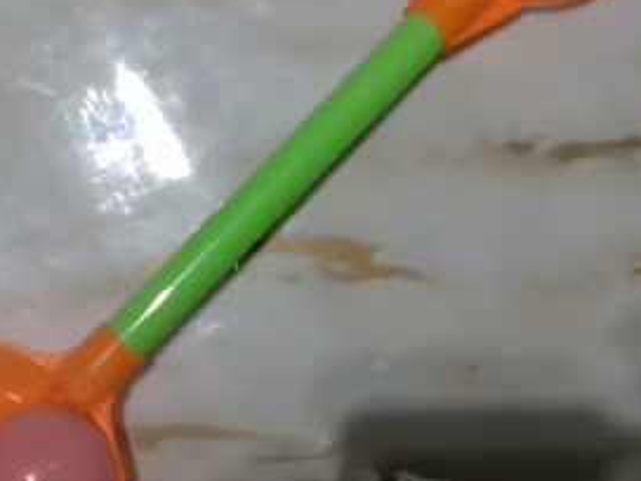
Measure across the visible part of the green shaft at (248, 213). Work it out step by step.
Actual span ~ 16.6 cm
Edges: (123, 343), (432, 25)
Apparent span = sqrt((432 - 123)**2 + (343 - 25)**2) = 443 px
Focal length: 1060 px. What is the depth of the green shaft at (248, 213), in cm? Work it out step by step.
Depth = focal length * actual span / apparent span = 1060 * 16.6 / 443 = 39.7 cm
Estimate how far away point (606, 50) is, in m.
0.419
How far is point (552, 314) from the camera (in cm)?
42.1
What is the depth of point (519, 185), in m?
0.421
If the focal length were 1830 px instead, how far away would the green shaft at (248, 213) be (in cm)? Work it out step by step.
Depth = focal length * actual span / apparent span = 1830 * 16.6 / 443 = 68.6 cm
